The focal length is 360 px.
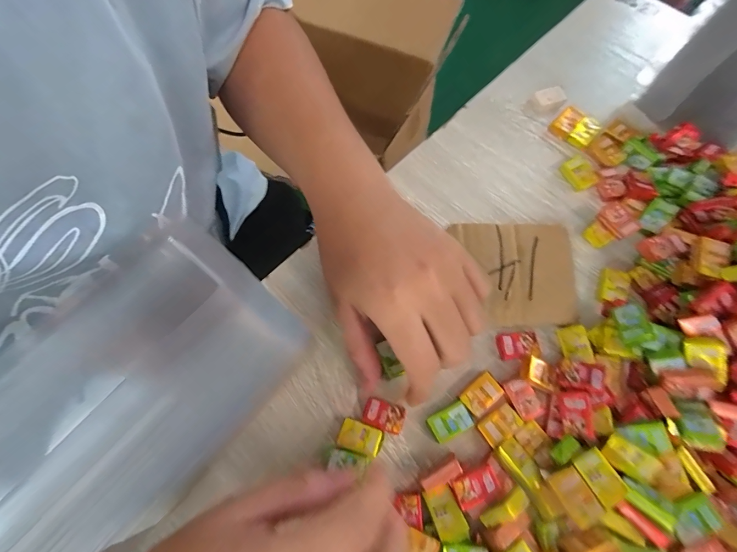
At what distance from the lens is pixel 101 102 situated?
19.4 centimetres

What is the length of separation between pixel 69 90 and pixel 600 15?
459 mm

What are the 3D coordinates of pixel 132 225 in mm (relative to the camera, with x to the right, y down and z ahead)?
(-164, -35, 247)

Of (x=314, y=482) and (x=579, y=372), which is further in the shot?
(x=579, y=372)

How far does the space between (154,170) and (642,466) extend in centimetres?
35.3

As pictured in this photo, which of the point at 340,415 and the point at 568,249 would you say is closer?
the point at 340,415

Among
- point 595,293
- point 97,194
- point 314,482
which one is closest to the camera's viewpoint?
point 314,482

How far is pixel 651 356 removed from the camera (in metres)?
0.220

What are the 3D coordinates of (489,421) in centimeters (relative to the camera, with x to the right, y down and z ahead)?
(7.7, 9.2, 22.6)

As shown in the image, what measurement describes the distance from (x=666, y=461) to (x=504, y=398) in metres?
0.089

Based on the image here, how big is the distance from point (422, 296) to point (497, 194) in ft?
0.467

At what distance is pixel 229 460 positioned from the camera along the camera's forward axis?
0.734 feet

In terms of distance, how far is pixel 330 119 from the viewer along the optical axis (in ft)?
0.882

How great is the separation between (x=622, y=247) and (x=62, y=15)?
364mm

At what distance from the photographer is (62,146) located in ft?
0.628

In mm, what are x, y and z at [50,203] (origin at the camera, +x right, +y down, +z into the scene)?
(-181, -41, 203)

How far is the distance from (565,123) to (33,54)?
1.152 feet

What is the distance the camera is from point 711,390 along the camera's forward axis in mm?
209

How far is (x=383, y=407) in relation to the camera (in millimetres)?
229

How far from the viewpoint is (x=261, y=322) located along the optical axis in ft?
0.846

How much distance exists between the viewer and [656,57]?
33.6 centimetres

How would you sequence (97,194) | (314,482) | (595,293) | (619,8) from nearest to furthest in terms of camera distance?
(314,482) < (97,194) < (595,293) < (619,8)
